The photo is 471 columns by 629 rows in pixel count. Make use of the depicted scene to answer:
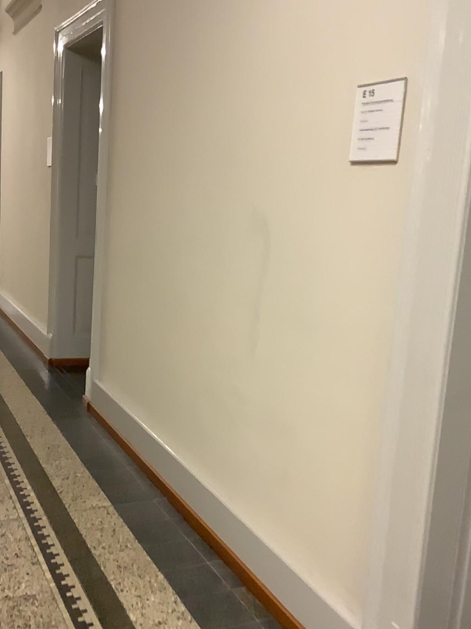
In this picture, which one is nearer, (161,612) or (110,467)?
(161,612)

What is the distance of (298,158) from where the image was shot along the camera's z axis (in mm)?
2419

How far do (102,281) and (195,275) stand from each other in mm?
1308

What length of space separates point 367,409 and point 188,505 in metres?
1.34

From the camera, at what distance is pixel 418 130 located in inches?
72.7

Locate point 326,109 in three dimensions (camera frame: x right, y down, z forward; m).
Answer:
(0.28, -0.63, 2.28)

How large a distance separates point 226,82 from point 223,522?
173 cm

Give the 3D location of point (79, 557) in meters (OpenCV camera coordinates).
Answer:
(-0.60, 0.93, 2.77)

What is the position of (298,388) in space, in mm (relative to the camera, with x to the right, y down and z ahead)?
(211, 246, 2427)

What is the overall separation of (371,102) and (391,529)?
3.86ft

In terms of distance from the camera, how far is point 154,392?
3.64m

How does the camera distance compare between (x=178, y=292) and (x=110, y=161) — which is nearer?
(x=178, y=292)

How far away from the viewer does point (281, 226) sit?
252cm

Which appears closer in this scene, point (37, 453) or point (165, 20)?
point (165, 20)

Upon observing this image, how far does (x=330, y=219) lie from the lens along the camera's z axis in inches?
89.3

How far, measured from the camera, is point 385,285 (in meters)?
2.04

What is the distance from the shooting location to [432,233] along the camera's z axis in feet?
5.95

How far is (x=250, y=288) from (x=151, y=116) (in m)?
1.42

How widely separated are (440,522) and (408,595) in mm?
209

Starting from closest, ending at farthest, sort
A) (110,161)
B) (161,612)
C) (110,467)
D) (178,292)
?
(161,612)
(178,292)
(110,467)
(110,161)

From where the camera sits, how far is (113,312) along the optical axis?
4.23m

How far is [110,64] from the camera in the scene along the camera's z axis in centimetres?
442

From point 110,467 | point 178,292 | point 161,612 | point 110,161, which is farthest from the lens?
point 110,161
